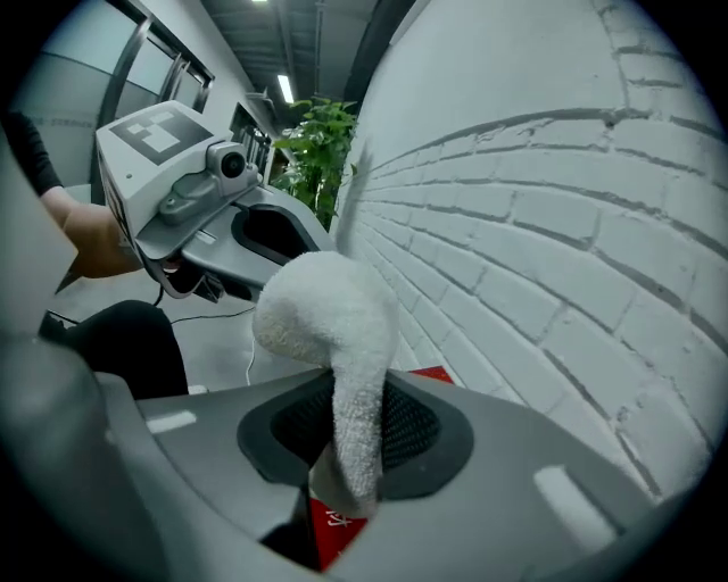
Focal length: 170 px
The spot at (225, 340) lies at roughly 75 centimeters from the camera.
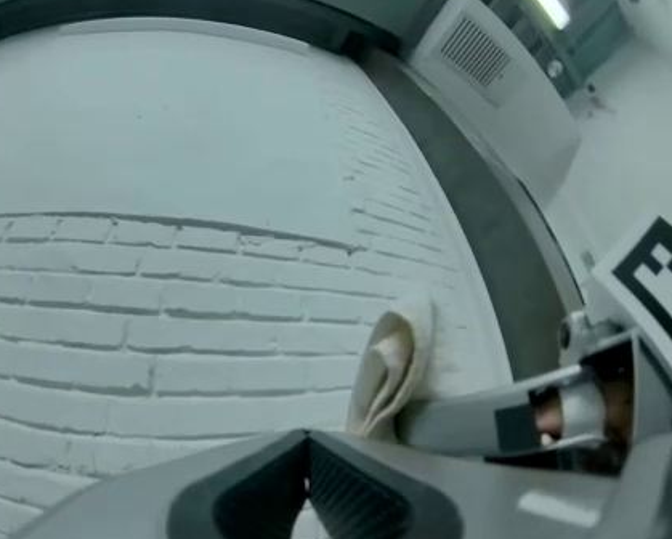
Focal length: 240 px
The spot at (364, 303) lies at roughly 51 centimeters from the camera.
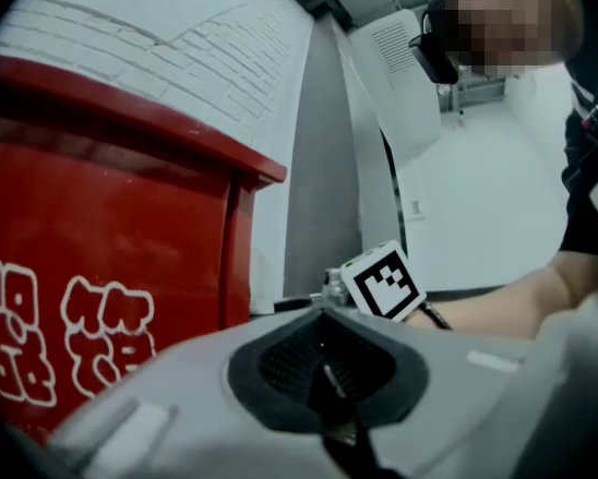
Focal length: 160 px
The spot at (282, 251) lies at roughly 39 centimeters from the camera.
